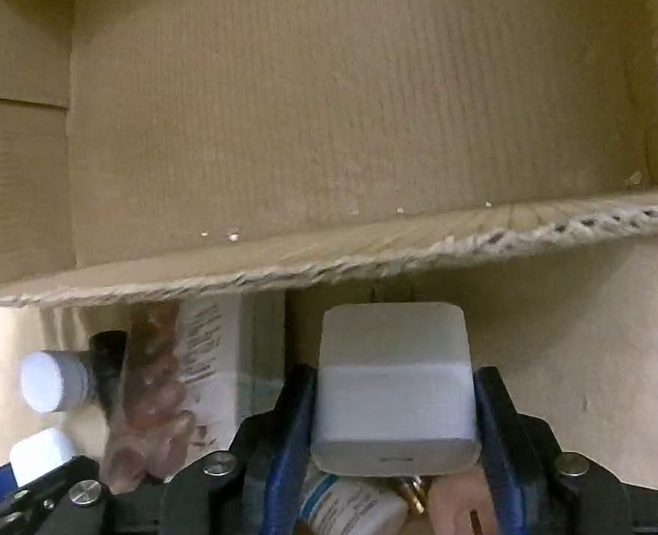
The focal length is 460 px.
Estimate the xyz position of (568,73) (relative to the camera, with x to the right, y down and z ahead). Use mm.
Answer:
(80, -67, 130)

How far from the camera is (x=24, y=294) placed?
0.376ft

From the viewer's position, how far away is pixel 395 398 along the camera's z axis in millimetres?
106

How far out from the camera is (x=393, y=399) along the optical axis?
0.349 feet

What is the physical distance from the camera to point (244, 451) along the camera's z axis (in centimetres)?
8.6

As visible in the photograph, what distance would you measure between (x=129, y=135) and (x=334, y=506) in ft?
0.644

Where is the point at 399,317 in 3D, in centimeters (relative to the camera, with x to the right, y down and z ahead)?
(1.9, 1.4, 12.4)

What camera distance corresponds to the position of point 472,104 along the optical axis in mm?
146

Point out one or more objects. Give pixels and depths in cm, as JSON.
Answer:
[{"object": "cardboard box", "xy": [372, 262], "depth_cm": 6.9}, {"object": "white charger block", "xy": [394, 388], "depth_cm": 10.8}]

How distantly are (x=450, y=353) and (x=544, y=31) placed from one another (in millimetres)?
116

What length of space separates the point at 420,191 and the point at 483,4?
0.075 meters

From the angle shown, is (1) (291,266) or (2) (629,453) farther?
(2) (629,453)

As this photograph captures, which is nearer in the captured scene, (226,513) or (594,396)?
(226,513)

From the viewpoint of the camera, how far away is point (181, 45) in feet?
0.646

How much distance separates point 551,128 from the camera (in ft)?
0.442

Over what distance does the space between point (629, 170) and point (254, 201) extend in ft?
0.466

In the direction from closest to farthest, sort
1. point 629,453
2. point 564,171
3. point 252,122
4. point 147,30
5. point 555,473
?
point 555,473 < point 629,453 < point 564,171 < point 252,122 < point 147,30

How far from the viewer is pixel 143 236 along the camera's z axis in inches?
8.37
